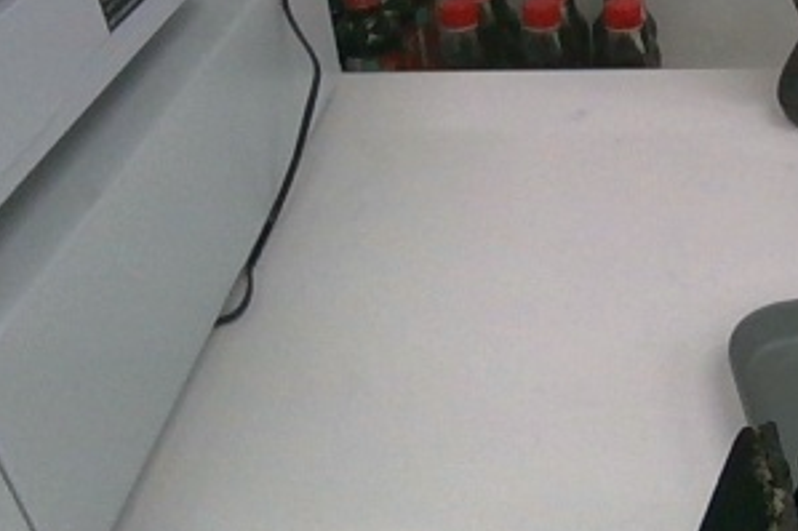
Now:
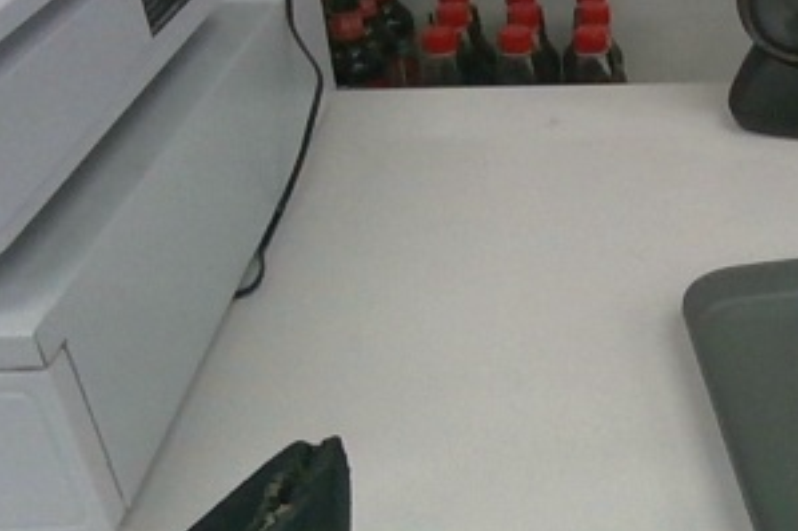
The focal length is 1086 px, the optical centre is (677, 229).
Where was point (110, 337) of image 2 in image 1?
[48, 406]
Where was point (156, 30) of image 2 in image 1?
[115, 23]
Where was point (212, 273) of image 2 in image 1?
[185, 303]
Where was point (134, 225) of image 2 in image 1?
[81, 265]
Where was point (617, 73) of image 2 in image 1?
[652, 49]
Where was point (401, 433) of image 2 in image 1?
[401, 502]
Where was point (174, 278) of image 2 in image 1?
[136, 320]
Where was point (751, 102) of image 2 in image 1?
out of view
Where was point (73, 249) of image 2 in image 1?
out of view
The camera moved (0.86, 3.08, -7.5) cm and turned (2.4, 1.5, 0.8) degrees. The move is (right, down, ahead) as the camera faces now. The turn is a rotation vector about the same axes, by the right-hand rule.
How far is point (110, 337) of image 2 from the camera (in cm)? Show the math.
Match in image 1: (48, 406)
Lens distortion: small
Without the rotation = (48, 406) rotated by (-2.4, -1.5, -0.8) degrees = (7, 465)
Shift in y = 465 − 337 = 128 px
Pixels from centre = 465 − 229 = 236 px
Depth = (focal length × move down − pixels from centre × move ahead) / shift = (1086 × 3.08 − 236 × (-7.5)) / 128 = (3344.88 − (-1770)) / 128 = 5114.88 / 128 = 40.0 cm
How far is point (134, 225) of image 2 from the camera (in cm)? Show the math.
Match in image 1: (81, 265)
Lens distortion: small
Without the rotation = (81, 265) rotated by (-2.4, -1.5, -0.8) degrees = (43, 320)
Shift in y = 320 − 225 = 95 px
Pixels from centre = 320 − 229 = 91 px
Depth = (focal length × move down − pixels from centre × move ahead) / shift = (1086 × 3.08 − 91 × (-7.5)) / 95 = (3344.88 − (-682.5)) / 95 = 4027.38 / 95 = 42.4 cm
